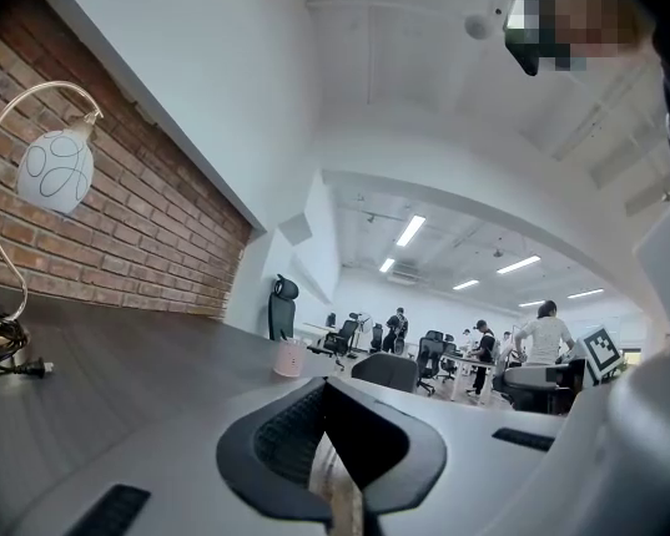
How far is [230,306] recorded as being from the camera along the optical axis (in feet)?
3.874

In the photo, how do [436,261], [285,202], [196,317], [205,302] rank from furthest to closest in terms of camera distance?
[436,261], [285,202], [205,302], [196,317]

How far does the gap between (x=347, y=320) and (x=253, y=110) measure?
3.624 metres

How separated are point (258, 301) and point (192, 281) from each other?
0.483 metres

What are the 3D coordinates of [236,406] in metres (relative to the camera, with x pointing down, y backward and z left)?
(0.256, -0.267, 0.179)

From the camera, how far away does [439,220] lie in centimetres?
346.0

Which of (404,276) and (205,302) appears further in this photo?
(404,276)

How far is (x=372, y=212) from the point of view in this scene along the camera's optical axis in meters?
3.761

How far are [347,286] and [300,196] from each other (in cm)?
407.4

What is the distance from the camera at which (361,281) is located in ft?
17.344

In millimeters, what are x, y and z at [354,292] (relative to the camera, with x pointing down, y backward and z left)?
(679, -5216, -562)

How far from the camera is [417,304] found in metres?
5.053

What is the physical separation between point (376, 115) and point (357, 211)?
2109mm

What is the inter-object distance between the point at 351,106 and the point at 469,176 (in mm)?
1497

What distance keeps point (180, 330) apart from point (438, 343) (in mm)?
3760

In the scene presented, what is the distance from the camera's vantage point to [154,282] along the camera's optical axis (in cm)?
61.2

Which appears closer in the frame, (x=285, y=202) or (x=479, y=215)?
(x=285, y=202)

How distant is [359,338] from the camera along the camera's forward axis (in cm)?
503.2

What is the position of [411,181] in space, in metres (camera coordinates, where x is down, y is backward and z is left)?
(-0.754, -1.517, -0.661)

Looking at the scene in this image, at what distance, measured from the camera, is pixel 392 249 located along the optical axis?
506.3 centimetres

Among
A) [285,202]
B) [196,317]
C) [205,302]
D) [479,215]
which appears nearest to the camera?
[196,317]

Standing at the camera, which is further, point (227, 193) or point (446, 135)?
point (446, 135)

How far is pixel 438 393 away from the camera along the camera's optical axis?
123.11 inches
